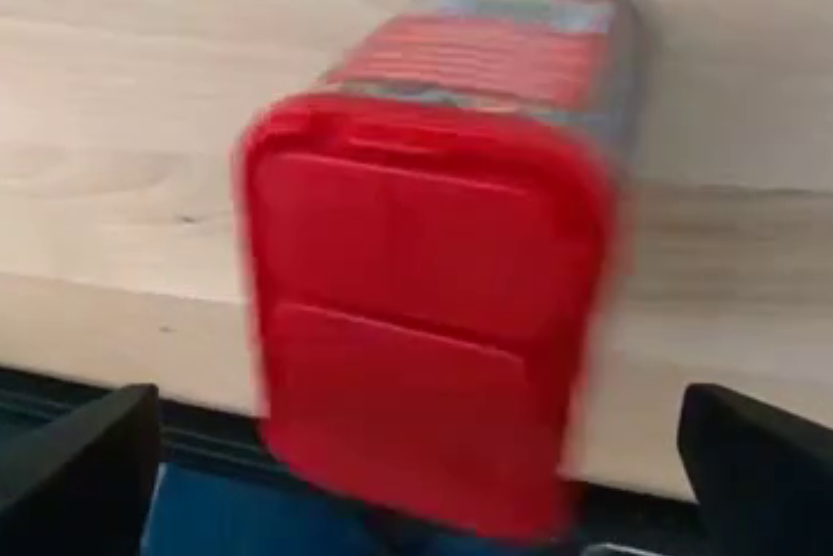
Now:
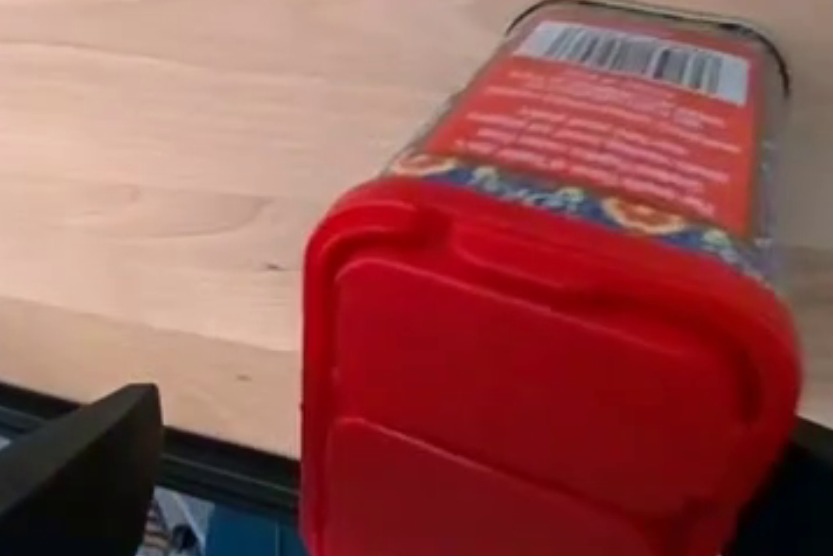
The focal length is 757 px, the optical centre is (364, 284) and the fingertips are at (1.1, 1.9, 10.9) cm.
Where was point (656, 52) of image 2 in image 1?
[527, 4]
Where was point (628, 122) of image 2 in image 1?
[495, 49]
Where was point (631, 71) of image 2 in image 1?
[503, 16]
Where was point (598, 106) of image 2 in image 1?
[471, 40]
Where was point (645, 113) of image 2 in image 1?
[509, 42]
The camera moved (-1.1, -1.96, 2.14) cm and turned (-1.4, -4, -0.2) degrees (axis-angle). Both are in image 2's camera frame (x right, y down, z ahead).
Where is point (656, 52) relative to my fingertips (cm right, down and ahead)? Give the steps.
Same point in image 1: (527, 4)
Lens distortion: small
Without the rotation = (527, 4) rotated by (1.4, 4, 0.2) degrees = (586, -22)
Disparity in y = -22 - 52 = -74 px
Pixels from centre = -22 - 284 = -306 px
Depth = (focal length * move down - pixels from centre * move ahead) / disparity = (757 * (-1.96) - (-306) * 2.14) / (-74) = (-1483.72 - (-654.84)) / (-74) = -828.88 / (-74) = 11.2 cm
Right of the camera = (x - centre x) * depth / focal length = (656 - 364) * 11.2 / 757 = 4.3 cm
Down from the camera = (y - centre y) * depth / focal length = (52 - 284) * 11.2 / 757 = -3.4 cm
From the fingertips = (right, down, depth) - fingertips = (4.3, -3.4, 11.2) - (1.1, 1.9, 10.9) = (3.2, -5.3, 0.3) cm
Between the fingers? no
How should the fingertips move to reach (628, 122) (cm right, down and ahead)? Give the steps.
Same point in image 1: (495, 49)
Lens distortion: small
Without the rotation = (495, 49) rotated by (1.4, 4, 0.2) degrees = (552, 25)
Disparity in y = 25 - 122 = -97 px
Pixels from centre = 25 - 284 = -259 px
Depth = (focal length * move down - pixels from centre * move ahead) / disparity = (757 * (-1.96) - (-259) * 2.14) / (-97) = (-1483.72 - (-554.26)) / (-97) = -929.46 / (-97) = 9.6 cm
Right of the camera = (x - centre x) * depth / focal length = (628 - 364) * 9.6 / 757 = 3.3 cm
Down from the camera = (y - centre y) * depth / focal length = (122 - 284) * 9.6 / 757 = -2.1 cm
From the fingertips = (right, down, depth) - fingertips = (3.3, -2.1, 9.6) - (1.1, 1.9, 10.9) = (2.2, -4.0, -1.3) cm
Between the fingers? no
